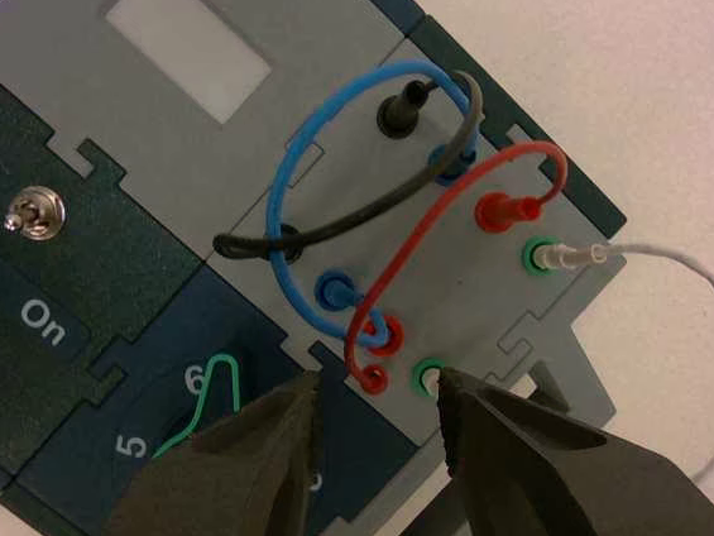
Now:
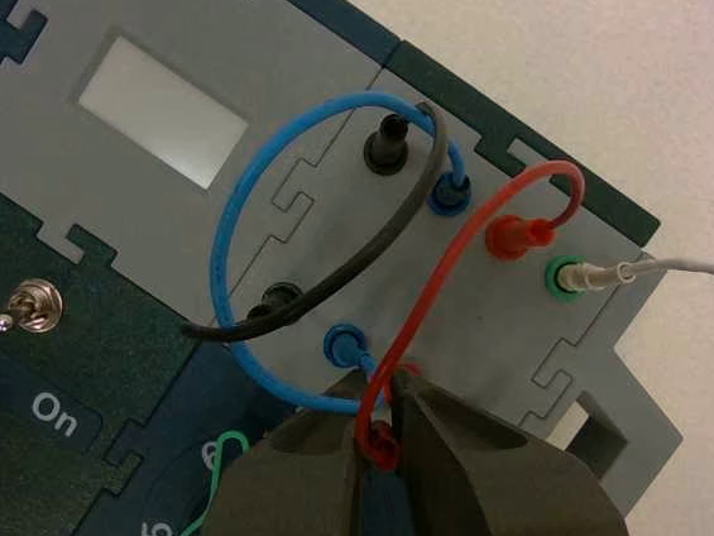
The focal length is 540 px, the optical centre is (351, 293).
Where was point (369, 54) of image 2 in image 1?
[395, 23]
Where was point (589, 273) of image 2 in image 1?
[563, 253]
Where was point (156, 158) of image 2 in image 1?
[177, 87]
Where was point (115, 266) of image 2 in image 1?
[123, 185]
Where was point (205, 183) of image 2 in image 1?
[222, 119]
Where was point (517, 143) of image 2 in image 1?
[516, 128]
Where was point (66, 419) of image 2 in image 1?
[54, 327]
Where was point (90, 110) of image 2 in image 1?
[116, 28]
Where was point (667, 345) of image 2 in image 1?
[608, 337]
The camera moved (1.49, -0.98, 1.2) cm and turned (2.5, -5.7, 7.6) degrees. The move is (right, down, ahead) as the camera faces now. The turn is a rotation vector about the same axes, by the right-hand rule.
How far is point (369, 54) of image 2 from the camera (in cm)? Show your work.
In image 1: (395, 23)
Lens distortion: small
Without the rotation = (395, 23) rotated by (-2.5, 5.7, -7.6) degrees = (414, 42)
Disparity in x = 414 − 369 = 45 px
Pixels from centre = 414 − 351 = 63 px
Depth = (focal length × move right − pixels from centre × move ahead) / disparity = (540 × 1.49 − 63 × 1.2) / 45 = (804.6 − 75.6) / 45 = 729 / 45 = 16.2 cm
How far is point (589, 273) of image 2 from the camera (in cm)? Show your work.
In image 1: (563, 253)
Lens distortion: small
Without the rotation = (563, 253) rotated by (-2.5, 5.7, -7.6) degrees = (621, 243)
Disparity in x = 621 − 589 = 32 px
Pixels from centre = 621 − 351 = 270 px
Depth = (focal length × move right − pixels from centre × move ahead) / disparity = (540 × 1.49 − 270 × 1.2) / 32 = (804.6 − 324) / 32 = 480.6 / 32 = 15.0 cm
